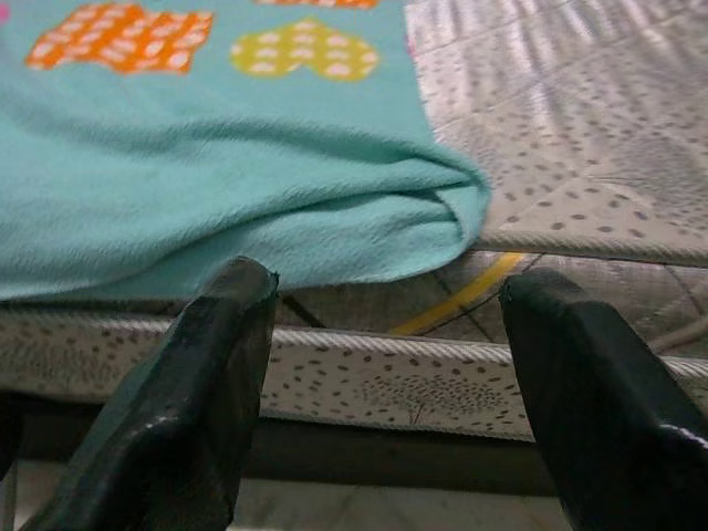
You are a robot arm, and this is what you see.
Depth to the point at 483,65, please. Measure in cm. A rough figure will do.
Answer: Maybe 40 cm.
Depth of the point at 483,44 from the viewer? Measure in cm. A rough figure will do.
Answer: Roughly 43 cm from the viewpoint.
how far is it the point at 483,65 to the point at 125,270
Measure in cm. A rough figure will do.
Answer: They're about 34 cm apart.
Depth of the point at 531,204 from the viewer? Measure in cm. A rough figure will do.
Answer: It's 28 cm away.
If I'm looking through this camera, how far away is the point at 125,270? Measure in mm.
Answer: Roughly 236 mm.
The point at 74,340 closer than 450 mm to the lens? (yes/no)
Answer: yes
